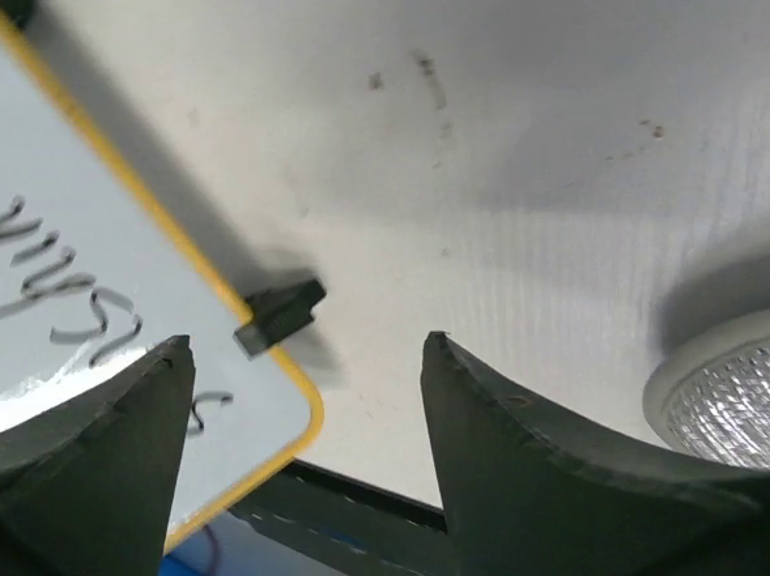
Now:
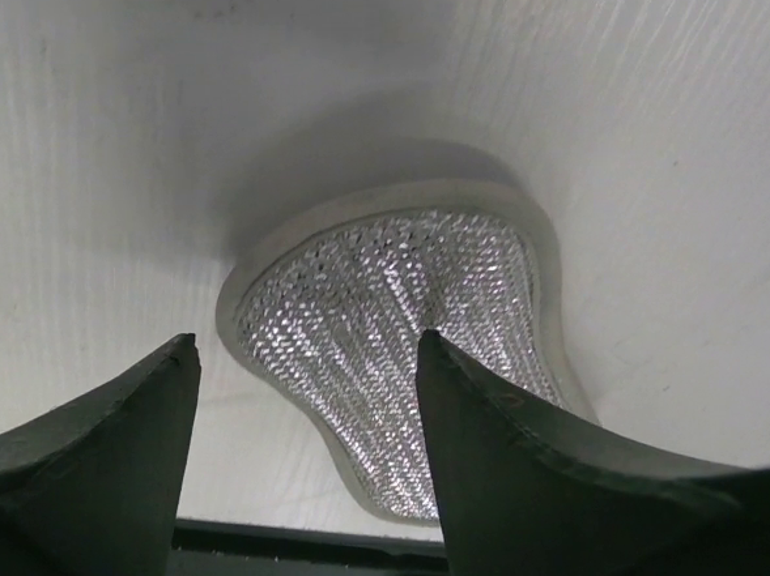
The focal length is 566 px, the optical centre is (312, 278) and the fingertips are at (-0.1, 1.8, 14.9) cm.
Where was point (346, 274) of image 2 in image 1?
out of view
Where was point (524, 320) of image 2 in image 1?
out of view
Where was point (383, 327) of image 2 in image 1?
out of view
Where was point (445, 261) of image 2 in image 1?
out of view
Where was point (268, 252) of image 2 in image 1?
[697, 354]
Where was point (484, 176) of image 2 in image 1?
out of view
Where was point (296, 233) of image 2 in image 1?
[725, 339]
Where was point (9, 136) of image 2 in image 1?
[461, 260]
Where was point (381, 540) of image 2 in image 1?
out of view
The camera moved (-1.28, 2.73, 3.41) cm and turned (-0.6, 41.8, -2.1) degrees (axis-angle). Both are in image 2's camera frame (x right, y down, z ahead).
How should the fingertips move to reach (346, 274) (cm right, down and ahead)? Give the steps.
In image 1: out of view, so can't triangulate
Depth ≈ 15.2 cm
Right of the camera = (x − centre x) × depth ÷ focal length = (346 − 312) × 15.2 ÷ 566 = 0.9 cm
Down from the camera = (y − centre y) × depth ÷ focal length = (274 − 278) × 15.2 ÷ 566 = -0.1 cm
From the fingertips = (right, down, depth) − fingertips = (0.9, -0.1, 15.2) − (-0.1, 1.8, 14.9) = (1.0, -1.9, 0.3) cm
Would closing now pinch that exact spot? no
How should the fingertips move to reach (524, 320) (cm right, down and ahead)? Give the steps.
In image 1: out of view, so can't triangulate
Depth ≈ 16.6 cm
Right of the camera = (x − centre x) × depth ÷ focal length = (524 − 312) × 16.6 ÷ 566 = 6.2 cm
Down from the camera = (y − centre y) × depth ÷ focal length = (320 − 278) × 16.6 ÷ 566 = 1.2 cm
From the fingertips = (right, down, depth) − fingertips = (6.2, 1.2, 16.6) − (-0.1, 1.8, 14.9) = (6.3, -0.6, 1.7) cm
Would closing now pinch that exact spot? no
